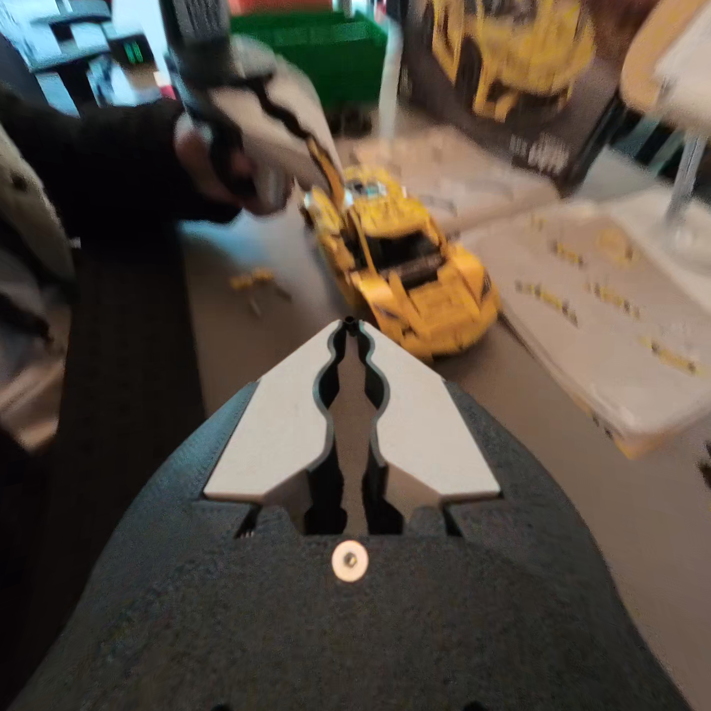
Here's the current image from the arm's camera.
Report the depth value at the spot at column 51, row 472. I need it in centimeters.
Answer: 20.5
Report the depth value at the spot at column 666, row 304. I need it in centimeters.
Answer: 30.8
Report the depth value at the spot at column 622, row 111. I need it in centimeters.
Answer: 37.9
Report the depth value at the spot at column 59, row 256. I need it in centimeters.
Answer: 28.2
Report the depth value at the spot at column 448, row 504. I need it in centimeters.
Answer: 6.3
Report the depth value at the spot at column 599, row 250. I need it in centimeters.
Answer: 33.5
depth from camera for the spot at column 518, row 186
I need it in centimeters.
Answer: 39.8
